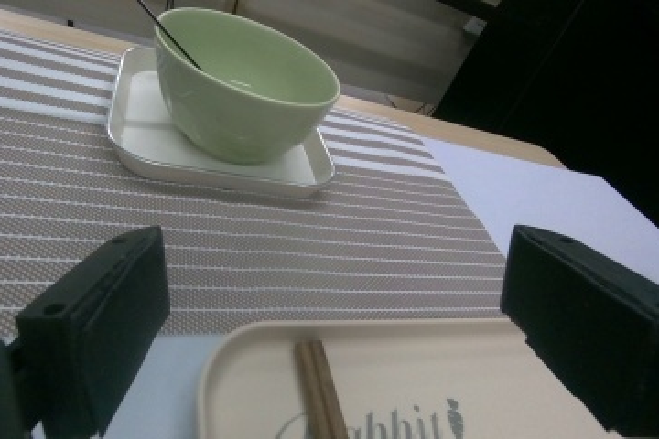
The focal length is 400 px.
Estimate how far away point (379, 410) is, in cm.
18.1
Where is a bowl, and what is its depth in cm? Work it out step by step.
Location: (249, 105)
Edges: (155, 48), (316, 129)
Size in pixels = sqrt((316 - 155)**2 + (129 - 48)**2) = 180 px
Physical size ~ 10.4 cm
Distance = focal length * physical size / size in pixels = 400 * 10.4 / 180 = 23.1 cm
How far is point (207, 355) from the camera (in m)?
0.174
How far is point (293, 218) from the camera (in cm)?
26.1
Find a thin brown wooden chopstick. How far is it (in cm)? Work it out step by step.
Location: (324, 412)
Edges: (304, 395), (334, 386)
Size in pixels = sqrt((334 - 304)**2 + (395 - 386)**2) = 31 px
Physical size ~ 1.4 cm
Distance = focal length * physical size / size in pixels = 400 * 1.4 / 31 = 18.1 cm
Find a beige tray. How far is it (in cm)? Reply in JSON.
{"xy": [158, 152], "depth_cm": 25.3}
